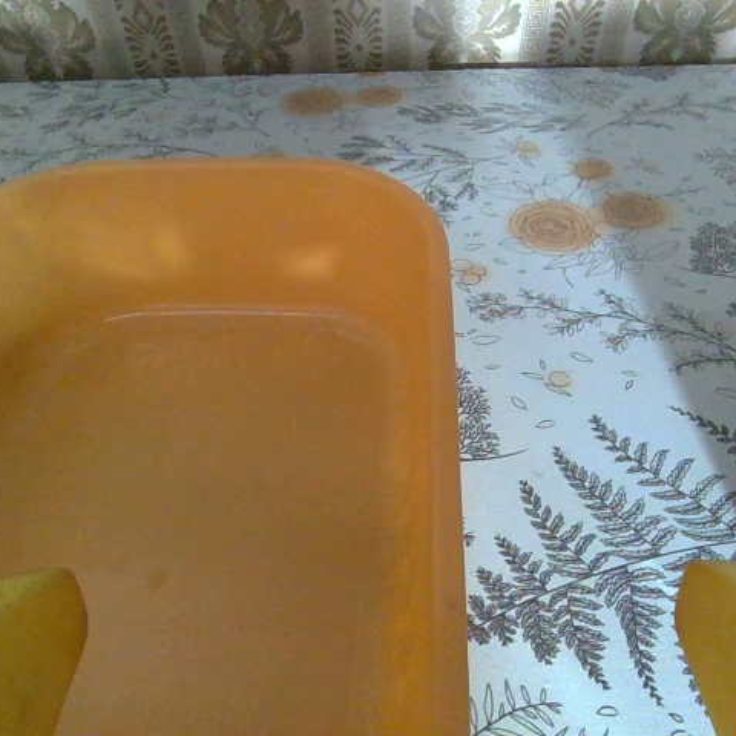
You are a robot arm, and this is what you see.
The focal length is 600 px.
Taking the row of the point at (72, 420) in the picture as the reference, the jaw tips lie below it.
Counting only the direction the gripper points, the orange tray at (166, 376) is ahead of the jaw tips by 13 centimeters.
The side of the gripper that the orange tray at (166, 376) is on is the left.
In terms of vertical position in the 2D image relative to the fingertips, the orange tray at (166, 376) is further up.
